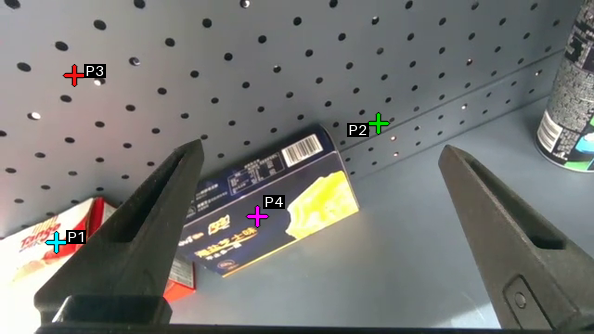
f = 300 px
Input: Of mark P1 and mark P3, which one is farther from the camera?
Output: Mark P1 is the farther one.
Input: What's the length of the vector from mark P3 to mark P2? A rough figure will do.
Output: Looks like 230 millimetres.
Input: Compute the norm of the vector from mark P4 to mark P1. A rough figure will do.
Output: 151 millimetres
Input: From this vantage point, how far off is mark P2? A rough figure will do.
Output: 281 millimetres from the camera.
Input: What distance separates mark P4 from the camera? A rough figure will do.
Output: It's 260 millimetres away.
